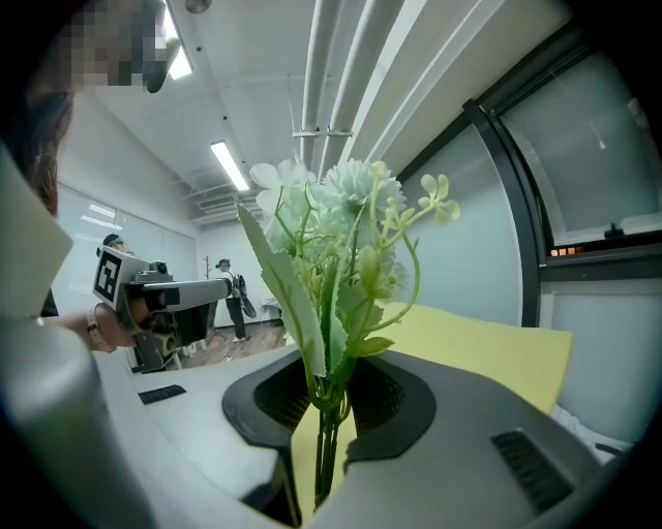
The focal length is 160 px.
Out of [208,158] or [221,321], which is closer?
[208,158]

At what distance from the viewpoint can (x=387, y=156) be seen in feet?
3.14

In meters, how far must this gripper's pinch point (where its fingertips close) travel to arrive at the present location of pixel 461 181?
1.18

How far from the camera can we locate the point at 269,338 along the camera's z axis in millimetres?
2626

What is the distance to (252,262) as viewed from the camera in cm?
343.6

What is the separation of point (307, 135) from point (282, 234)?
3.821 feet

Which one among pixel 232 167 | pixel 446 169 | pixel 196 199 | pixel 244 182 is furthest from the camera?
pixel 196 199

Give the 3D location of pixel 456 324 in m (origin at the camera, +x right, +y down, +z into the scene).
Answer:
(0.538, 0.260, 0.542)

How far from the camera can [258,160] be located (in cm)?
245.2

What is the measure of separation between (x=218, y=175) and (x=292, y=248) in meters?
3.70

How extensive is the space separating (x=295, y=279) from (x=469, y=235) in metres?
1.14

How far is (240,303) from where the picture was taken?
8.767 ft

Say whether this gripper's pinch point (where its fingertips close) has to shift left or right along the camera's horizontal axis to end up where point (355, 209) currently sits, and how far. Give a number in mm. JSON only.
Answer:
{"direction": "right", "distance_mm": 21}

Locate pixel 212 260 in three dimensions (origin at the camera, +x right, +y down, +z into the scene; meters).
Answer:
(-2.885, -0.097, 3.236)

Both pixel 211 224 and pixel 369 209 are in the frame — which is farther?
pixel 211 224

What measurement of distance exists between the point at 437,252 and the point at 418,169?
2.262 feet

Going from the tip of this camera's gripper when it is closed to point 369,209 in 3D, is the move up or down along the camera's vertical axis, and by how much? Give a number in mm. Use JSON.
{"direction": "up", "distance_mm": 86}

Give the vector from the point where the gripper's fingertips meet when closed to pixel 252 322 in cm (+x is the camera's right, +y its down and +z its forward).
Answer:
(-183.0, 130.0, 317.5)

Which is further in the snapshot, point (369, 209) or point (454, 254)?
point (454, 254)

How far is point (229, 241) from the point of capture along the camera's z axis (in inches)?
132.99

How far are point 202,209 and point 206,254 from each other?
3.608ft

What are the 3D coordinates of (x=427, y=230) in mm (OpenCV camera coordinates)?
(774, -275, 1130)

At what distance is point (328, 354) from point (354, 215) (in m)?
0.08

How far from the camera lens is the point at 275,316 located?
344.9cm

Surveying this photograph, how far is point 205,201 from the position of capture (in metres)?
2.72

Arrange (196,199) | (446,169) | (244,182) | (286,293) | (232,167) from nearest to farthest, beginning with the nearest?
(286,293)
(446,169)
(232,167)
(244,182)
(196,199)

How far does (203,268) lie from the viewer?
10.382 feet
